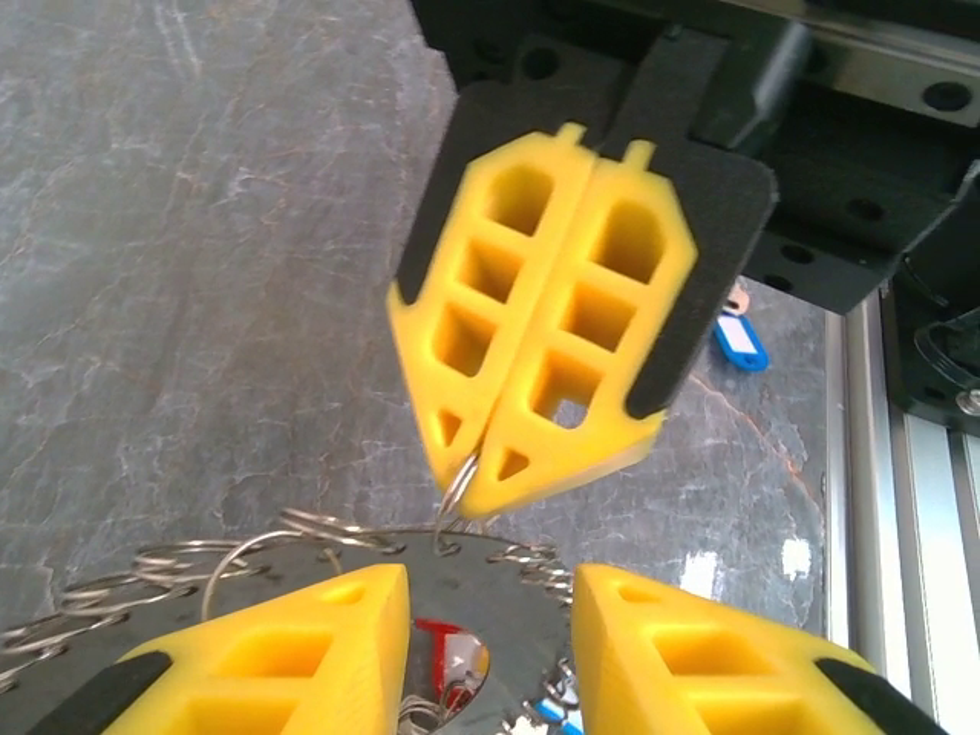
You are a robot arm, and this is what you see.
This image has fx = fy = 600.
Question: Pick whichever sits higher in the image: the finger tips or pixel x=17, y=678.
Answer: the finger tips

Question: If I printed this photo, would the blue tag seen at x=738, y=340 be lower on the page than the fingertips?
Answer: no

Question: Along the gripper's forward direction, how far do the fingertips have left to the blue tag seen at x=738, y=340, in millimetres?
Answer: 213 mm

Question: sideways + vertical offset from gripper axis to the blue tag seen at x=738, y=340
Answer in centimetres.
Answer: right: 12.5 cm; down: 4.8 cm

